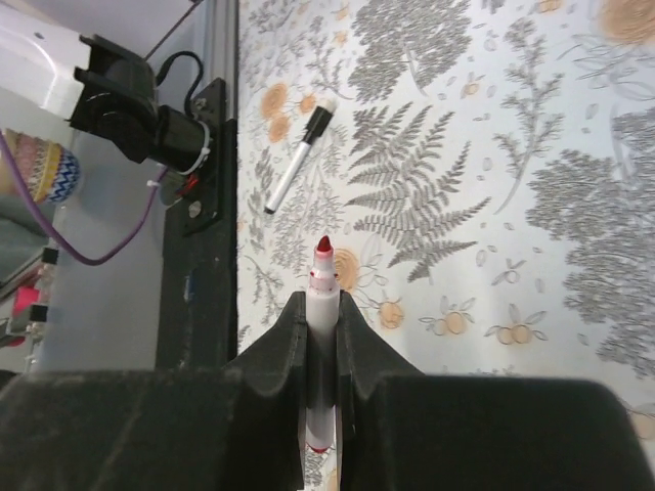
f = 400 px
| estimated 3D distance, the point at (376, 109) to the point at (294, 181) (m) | 0.094 |
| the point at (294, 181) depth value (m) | 0.360 |
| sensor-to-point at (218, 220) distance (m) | 0.427 |
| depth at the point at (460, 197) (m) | 0.254 |
